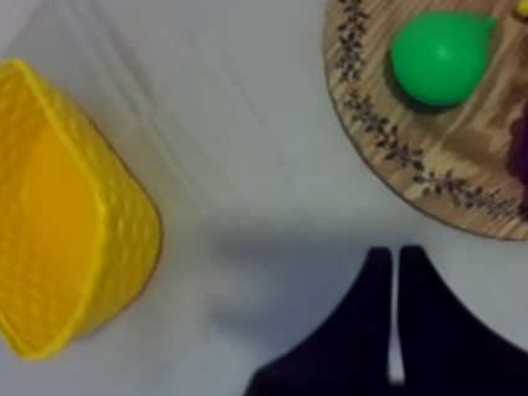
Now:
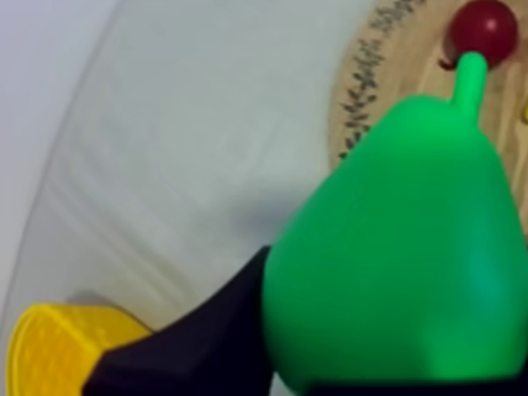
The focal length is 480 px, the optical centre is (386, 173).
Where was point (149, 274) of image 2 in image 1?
[127, 80]
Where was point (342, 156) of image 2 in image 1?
[341, 0]
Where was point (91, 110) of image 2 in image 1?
out of view
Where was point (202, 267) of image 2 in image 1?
[179, 80]
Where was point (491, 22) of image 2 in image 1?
out of view
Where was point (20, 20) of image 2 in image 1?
out of view
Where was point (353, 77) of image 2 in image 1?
out of view
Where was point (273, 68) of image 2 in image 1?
out of view
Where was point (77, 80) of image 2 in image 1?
out of view
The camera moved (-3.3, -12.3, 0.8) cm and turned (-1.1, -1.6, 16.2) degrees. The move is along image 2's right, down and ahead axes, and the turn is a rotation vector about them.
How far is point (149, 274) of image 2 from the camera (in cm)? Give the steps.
Match in image 1: (127, 80)
Lens distortion: too large to triangulate
Depth ≈ 41.1 cm
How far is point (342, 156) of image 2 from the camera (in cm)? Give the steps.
Match in image 1: (341, 0)
Lens distortion: too large to triangulate
Depth ≈ 36.8 cm
